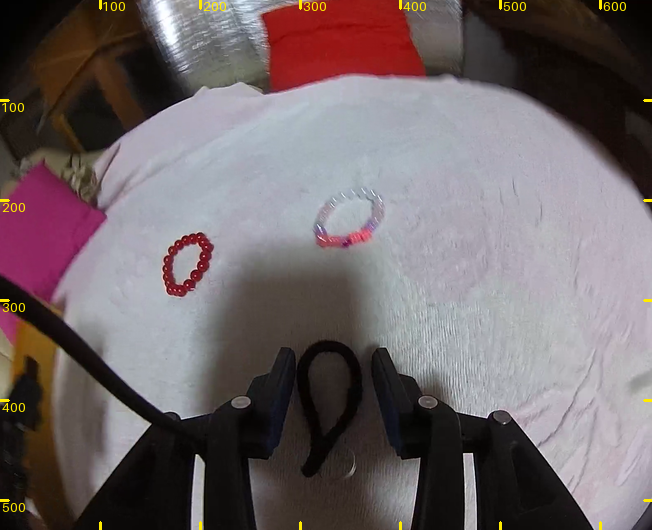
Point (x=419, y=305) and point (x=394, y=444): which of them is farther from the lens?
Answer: Point (x=419, y=305)
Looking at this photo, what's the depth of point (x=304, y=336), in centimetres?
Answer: About 13.8 cm
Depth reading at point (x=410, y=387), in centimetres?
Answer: About 8.7 cm
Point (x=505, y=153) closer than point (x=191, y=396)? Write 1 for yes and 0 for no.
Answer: 0
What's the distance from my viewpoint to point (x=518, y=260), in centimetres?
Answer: About 13.5 cm
